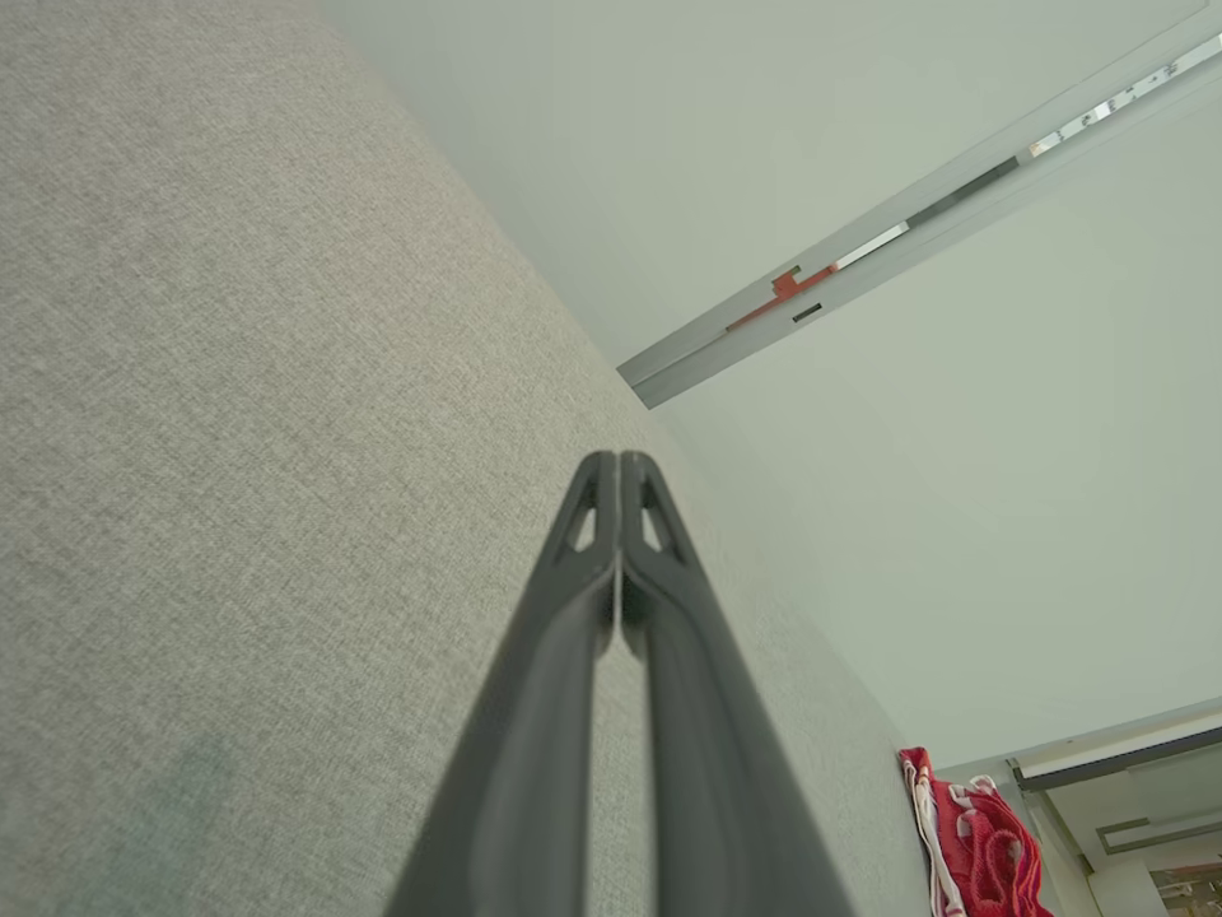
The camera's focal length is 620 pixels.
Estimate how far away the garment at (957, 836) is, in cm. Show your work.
Physical span ~ 8.4 cm
Opposite edges: (923, 843), (1022, 824)
Span in pixels = sqrt((1022 - 923)**2 + (843 - 824)**2) = 101 px
Distance from the camera = focal length * physical span / span in pixels = 620 * 8.4 / 101 = 51.6 cm
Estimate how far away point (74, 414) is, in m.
0.158
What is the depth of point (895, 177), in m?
0.636
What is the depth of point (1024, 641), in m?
0.956
